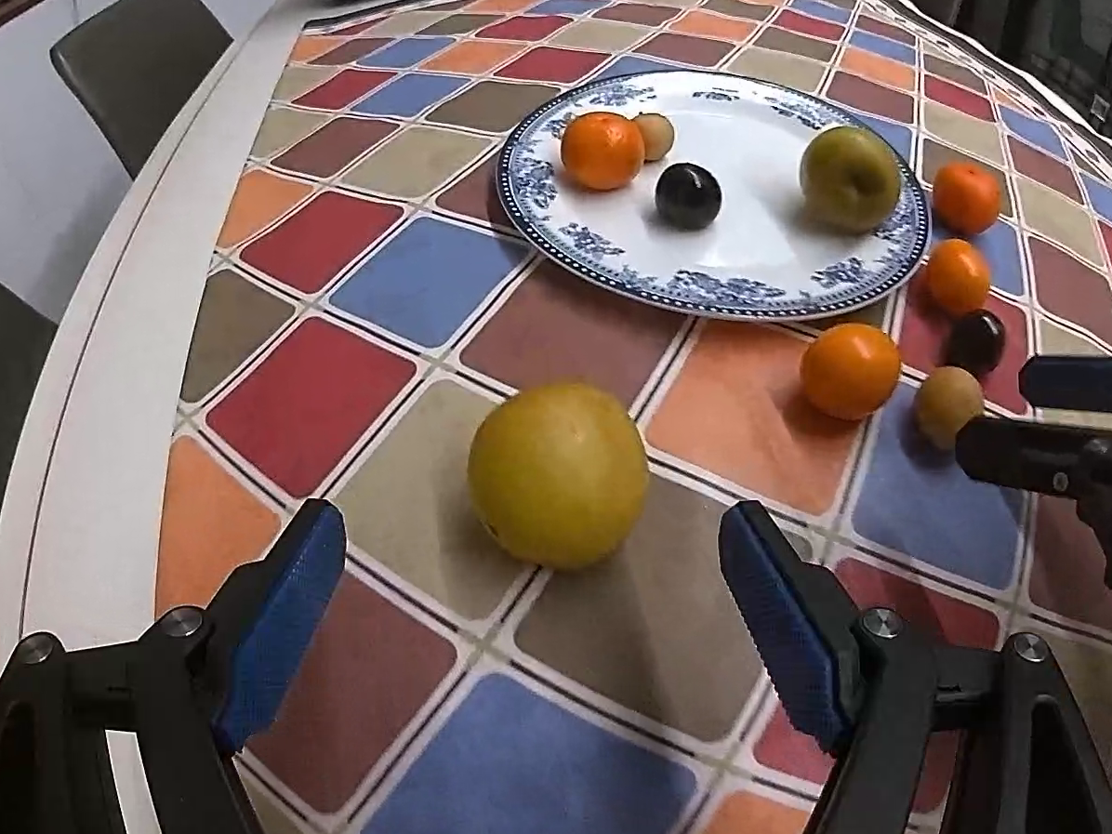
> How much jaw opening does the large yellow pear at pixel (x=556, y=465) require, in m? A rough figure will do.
0.05 m
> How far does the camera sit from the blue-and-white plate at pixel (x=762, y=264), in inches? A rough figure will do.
9 in
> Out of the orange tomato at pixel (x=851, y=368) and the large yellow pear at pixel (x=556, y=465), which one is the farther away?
the orange tomato
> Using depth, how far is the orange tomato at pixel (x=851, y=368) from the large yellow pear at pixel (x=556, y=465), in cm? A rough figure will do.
10 cm
